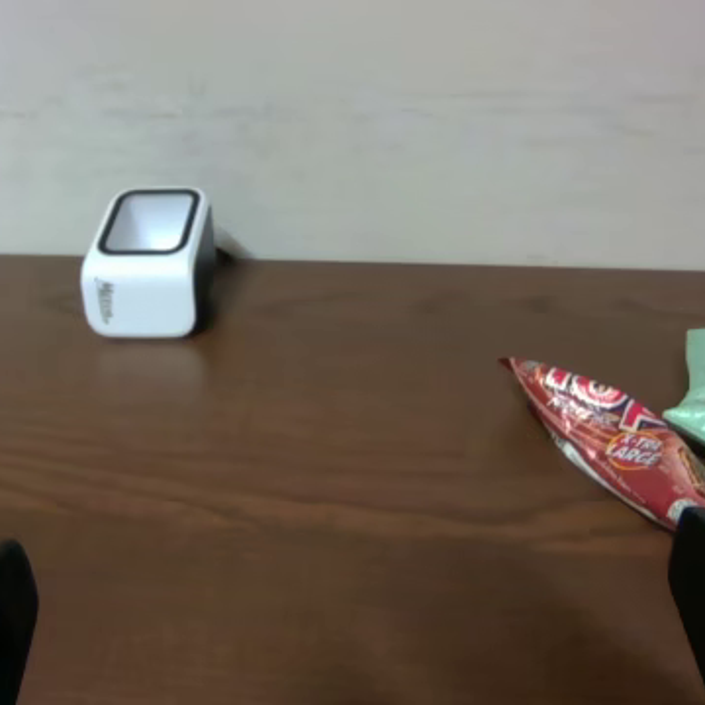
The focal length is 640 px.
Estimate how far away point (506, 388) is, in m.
0.427
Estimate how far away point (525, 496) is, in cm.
34.0
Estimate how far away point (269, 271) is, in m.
0.609
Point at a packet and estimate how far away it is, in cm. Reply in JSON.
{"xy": [615, 439], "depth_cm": 34.1}
